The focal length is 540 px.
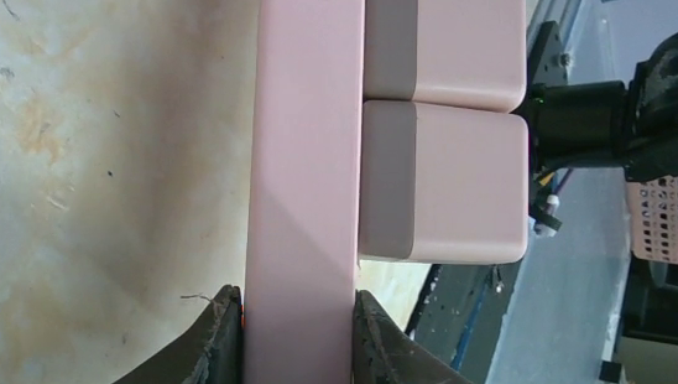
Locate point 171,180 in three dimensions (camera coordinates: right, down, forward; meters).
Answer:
(-0.053, -0.004, 0.164)

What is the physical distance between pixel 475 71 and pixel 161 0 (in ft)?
0.31

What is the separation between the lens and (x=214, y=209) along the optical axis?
0.18 m

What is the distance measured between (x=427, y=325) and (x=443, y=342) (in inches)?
1.10

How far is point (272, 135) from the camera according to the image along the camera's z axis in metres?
0.13

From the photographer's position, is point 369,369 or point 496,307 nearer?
point 369,369

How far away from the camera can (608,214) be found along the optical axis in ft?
2.46

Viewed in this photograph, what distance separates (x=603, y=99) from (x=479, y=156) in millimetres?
293

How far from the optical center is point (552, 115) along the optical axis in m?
0.41

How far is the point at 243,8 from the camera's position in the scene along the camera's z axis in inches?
7.39

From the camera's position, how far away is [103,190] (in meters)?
0.14

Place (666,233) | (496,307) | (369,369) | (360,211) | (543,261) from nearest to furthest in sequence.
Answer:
(369,369) → (360,211) → (496,307) → (543,261) → (666,233)

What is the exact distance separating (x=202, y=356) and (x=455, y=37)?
105mm

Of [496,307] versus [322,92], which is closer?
[322,92]

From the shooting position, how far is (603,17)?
2.197 feet

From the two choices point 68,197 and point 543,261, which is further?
point 543,261

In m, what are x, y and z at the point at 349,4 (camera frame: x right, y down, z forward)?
(0.002, -0.045, 0.132)

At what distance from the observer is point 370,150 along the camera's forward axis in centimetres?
13.4

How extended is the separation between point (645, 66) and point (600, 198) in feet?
1.14

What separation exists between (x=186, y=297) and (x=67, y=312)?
40mm

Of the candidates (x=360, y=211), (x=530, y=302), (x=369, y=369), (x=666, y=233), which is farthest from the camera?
(x=666, y=233)

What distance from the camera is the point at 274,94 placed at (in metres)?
0.13

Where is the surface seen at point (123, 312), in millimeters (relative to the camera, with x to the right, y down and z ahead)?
(-64, 35, 150)
